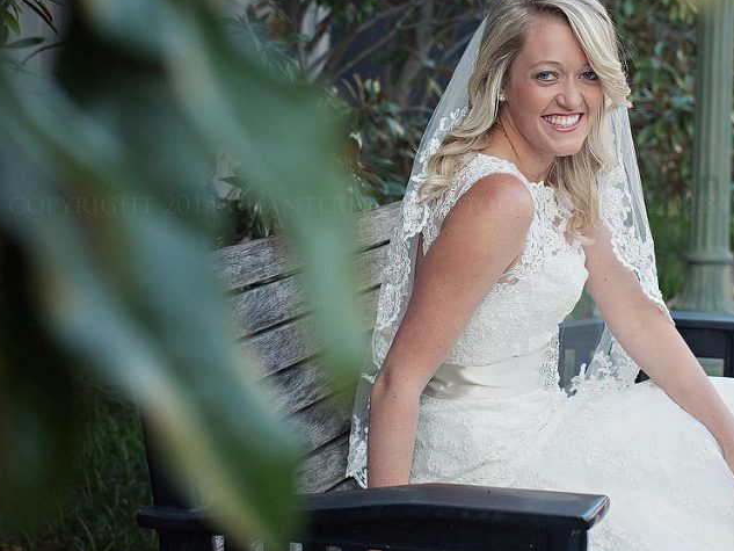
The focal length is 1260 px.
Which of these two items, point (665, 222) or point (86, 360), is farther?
point (665, 222)

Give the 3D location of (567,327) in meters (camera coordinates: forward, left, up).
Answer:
(3.07, -0.49, -0.13)

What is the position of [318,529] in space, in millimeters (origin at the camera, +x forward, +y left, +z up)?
(1737, 67, -350)

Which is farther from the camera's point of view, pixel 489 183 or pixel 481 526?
pixel 489 183

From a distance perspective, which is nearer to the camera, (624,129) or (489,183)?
(489,183)

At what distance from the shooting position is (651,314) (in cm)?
257

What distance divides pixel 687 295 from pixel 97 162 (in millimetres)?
5509

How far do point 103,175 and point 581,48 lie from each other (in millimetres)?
2017

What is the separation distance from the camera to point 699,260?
5556 millimetres

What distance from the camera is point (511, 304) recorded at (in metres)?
2.32

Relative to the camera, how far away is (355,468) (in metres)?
2.41

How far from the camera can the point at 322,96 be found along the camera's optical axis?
1.38 ft

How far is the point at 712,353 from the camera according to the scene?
307cm

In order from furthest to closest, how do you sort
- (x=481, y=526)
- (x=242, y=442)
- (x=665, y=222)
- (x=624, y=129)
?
(x=665, y=222) → (x=624, y=129) → (x=481, y=526) → (x=242, y=442)

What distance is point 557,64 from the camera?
227 centimetres

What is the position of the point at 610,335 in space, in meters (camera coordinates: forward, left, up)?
(2.84, -0.55, -0.14)

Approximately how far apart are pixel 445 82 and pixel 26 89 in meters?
6.28

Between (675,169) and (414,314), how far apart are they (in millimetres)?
5840

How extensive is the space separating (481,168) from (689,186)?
5.78 meters

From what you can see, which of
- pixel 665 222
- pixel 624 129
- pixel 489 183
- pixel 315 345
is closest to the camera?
pixel 315 345

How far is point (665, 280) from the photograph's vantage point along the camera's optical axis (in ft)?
24.4

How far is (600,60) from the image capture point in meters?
2.24

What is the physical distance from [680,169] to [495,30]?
5.43 meters
